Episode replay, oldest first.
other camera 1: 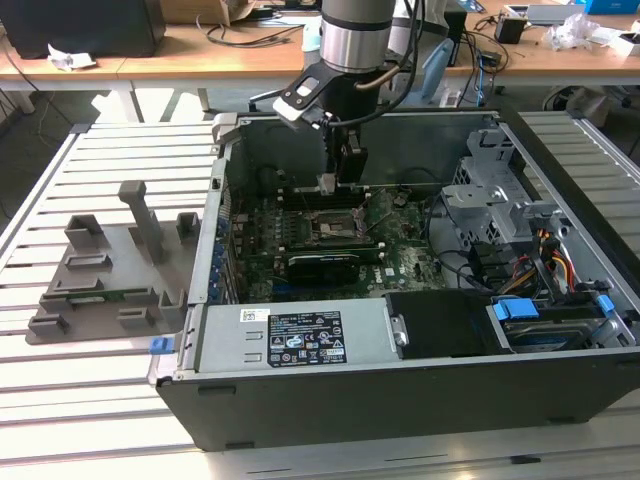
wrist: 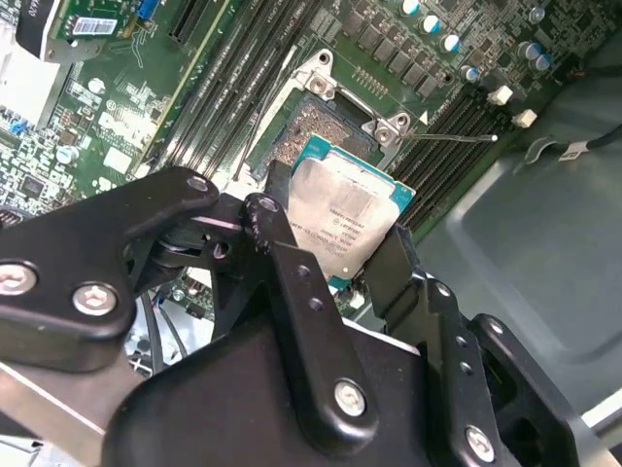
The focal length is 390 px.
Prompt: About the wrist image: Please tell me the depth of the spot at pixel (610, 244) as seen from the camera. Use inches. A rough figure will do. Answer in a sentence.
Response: Its depth is about 6 inches.

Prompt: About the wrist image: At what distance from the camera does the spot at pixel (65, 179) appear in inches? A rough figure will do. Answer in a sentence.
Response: The camera is 9 inches from the spot at pixel (65, 179).

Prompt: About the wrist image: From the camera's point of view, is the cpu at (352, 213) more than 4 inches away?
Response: Yes.

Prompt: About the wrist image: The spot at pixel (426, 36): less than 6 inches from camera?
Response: No.

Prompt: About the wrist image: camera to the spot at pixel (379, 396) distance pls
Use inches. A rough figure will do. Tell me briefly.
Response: 3 inches.

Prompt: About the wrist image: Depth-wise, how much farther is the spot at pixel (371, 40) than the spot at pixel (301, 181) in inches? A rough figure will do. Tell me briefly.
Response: About 2 inches.

